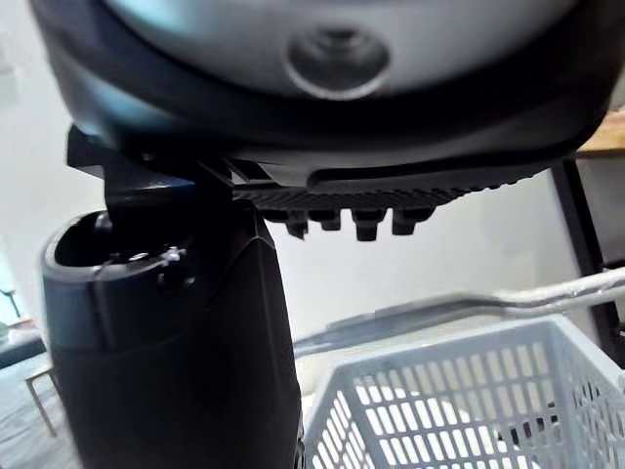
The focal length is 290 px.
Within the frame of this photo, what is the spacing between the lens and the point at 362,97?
0.05 metres

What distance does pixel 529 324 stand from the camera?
10.31 inches

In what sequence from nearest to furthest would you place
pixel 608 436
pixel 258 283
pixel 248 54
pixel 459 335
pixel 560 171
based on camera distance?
pixel 248 54 → pixel 258 283 → pixel 608 436 → pixel 459 335 → pixel 560 171

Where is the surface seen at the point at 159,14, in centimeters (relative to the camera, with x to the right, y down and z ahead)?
(-2.1, -3.0, 3.9)

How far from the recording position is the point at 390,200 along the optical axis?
8.1cm

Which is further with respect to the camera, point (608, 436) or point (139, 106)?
point (608, 436)

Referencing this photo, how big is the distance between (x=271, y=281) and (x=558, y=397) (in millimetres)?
325

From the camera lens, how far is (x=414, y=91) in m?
0.05

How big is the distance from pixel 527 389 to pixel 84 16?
36.8 cm

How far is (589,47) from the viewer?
0.144ft

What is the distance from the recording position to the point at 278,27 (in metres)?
0.04

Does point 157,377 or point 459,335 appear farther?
point 459,335

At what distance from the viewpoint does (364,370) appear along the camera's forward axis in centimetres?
30.9

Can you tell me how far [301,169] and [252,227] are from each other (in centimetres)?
1.7

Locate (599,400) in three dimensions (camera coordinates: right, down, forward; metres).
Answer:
(0.200, 0.114, 0.204)

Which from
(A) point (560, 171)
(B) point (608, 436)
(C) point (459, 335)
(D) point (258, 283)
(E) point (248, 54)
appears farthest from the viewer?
(A) point (560, 171)

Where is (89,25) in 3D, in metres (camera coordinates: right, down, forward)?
(-0.032, -0.030, 0.040)

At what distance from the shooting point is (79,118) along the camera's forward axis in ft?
0.17

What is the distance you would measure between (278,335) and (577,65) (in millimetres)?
77

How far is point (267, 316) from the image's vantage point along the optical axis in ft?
0.22

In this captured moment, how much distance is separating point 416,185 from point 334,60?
35 mm

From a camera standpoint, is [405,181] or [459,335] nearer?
[405,181]

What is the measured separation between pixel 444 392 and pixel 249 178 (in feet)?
1.03
